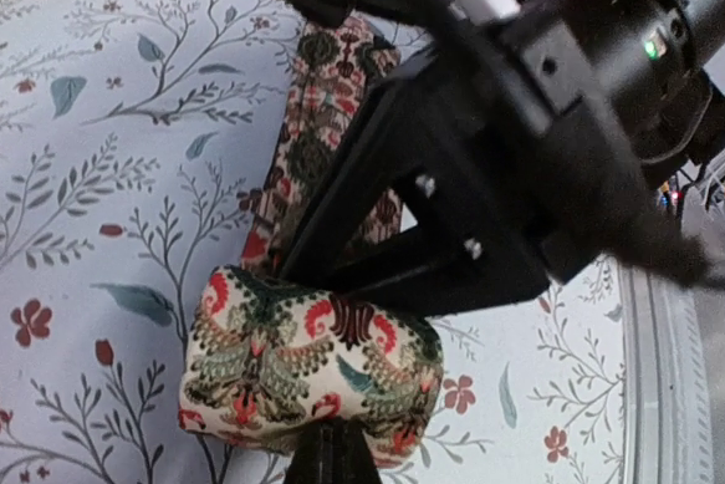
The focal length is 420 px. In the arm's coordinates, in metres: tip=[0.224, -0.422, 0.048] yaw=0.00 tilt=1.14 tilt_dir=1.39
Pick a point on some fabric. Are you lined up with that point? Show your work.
Fabric: pixel (284, 357)
Spot straight below the gripper: (284, 457)
Gap right in the picture: about -0.016 m
Gap up in the picture: about 0.015 m
Picture right, in the arm's axes = (cos(yaw), sin(yaw)) = (cos(0.00), sin(0.00)) = (1.000, 0.000)
Picture up, in the arm's axes = (-sin(yaw), cos(yaw)) = (0.000, 1.000)
Move = gap right * picture right + gap up * picture up = -0.016 * (1.000, 0.000) + 0.015 * (0.000, 1.000) = (-0.016, 0.015) m
New position = tip + move = (0.224, -0.422) + (-0.016, 0.015) = (0.208, -0.407) m
Length of the move = sqrt((-0.016)^2 + 0.015^2) = 0.022 m
Lined up (within 0.02 m)? 0.022 >= 0.02, so no
